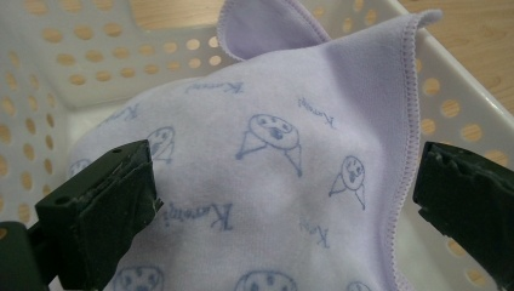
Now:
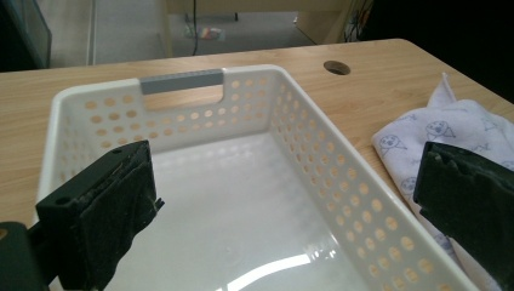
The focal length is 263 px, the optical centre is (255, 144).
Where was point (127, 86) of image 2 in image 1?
out of view
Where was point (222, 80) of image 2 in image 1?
out of view
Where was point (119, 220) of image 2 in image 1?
on the gripper
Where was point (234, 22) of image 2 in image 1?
out of view
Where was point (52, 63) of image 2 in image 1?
out of view
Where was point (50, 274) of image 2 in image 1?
on the gripper
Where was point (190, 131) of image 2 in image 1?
[207, 66]
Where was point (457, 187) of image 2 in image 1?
on the gripper
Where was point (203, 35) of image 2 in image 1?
out of view
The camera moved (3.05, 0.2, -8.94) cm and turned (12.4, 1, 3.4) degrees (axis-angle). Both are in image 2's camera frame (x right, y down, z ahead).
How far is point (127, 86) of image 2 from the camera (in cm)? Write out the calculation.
In image 1: out of view, so can't triangulate
Depth by eye ≈ 23.1 cm
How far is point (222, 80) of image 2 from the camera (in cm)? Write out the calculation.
In image 1: out of view, so can't triangulate
Depth by eye ≈ 26.5 cm
